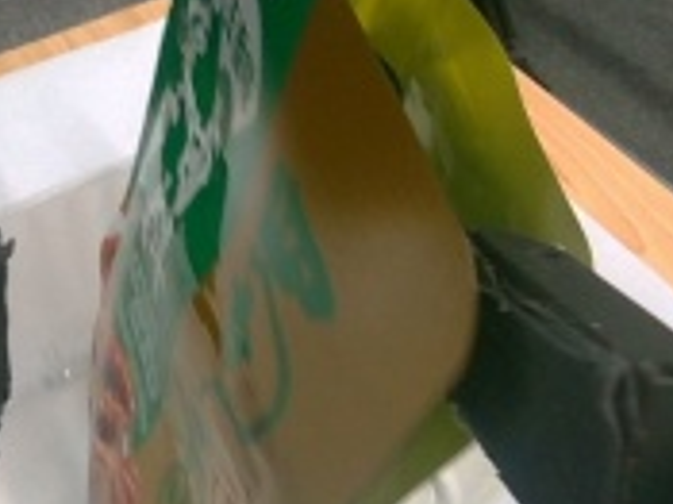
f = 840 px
Tell me the distance between the camera and the surface at (621, 101). Use a full sentence. -> The camera sees the surface at (621, 101) at a depth of 147.7 centimetres.
The surface at (590, 294) — depth? Use a full sentence. -> The estimated depth of the surface at (590, 294) from the camera is 8.9 centimetres.
Straight-line distance, the surface at (13, 28) to the surface at (663, 463)? Use a full sentence. -> The distance from the surface at (13, 28) to the surface at (663, 463) is 147.0 centimetres.
When you look at this picture and think about how far things are from the camera, which would you say is nearer, the surface at (663, 463) or the surface at (586, 159)? Use a full sentence. -> Of the surface at (586, 159) and the surface at (663, 463), the one nearer the lens is the surface at (663, 463).
Depth to the surface at (513, 425), please. Use a full sentence. -> The camera depth at the surface at (513, 425) is 9.0 centimetres.
Guess how far the surface at (13, 28) is from the lens. Use a full sentence. -> Looking through the camera, the surface at (13, 28) is about 136.4 centimetres away.
Is the gap between the camera and the surface at (86, 278) smaller than 15 centimetres? (Y/N) -> N
